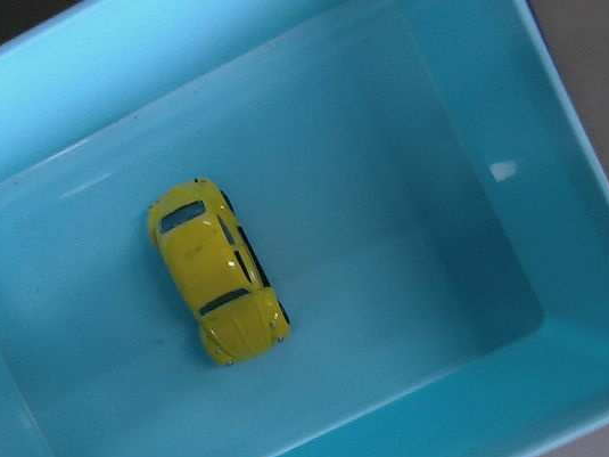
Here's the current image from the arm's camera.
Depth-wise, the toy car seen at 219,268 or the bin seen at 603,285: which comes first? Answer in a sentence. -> In the depth comparison of the toy car seen at 219,268 and the bin seen at 603,285, the closer one is the bin.
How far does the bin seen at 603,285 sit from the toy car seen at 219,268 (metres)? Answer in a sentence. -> As the crow flies, the toy car seen at 219,268 to the bin seen at 603,285 is 0.180 metres.
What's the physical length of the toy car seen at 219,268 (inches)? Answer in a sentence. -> The longest side of the toy car seen at 219,268 is approximately 4.1 inches.
